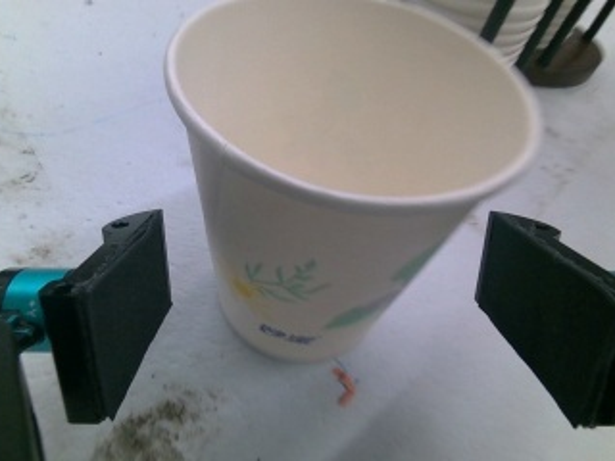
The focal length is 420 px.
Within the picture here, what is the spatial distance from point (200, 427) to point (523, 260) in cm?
8.9

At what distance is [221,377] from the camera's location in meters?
0.12

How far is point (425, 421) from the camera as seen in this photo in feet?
0.40

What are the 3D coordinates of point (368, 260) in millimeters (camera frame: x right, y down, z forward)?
(11, 5, 76)

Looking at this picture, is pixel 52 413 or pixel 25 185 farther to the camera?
pixel 25 185

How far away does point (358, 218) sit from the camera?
65 mm

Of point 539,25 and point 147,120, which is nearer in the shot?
point 147,120

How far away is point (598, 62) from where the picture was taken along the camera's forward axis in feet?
0.90

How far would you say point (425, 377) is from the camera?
0.13m

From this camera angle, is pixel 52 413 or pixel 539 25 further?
pixel 539 25

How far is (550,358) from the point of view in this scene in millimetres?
81

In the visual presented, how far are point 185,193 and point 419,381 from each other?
108 millimetres

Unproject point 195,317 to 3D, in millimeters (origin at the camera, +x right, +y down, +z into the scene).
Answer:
(-35, 27, 129)

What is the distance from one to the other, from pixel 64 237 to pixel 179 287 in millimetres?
46

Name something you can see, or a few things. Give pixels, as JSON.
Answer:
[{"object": "smooth tapered paper cup", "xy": [331, 193]}]

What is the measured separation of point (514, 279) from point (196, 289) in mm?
92

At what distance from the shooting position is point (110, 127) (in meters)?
0.18

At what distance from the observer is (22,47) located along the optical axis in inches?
8.29
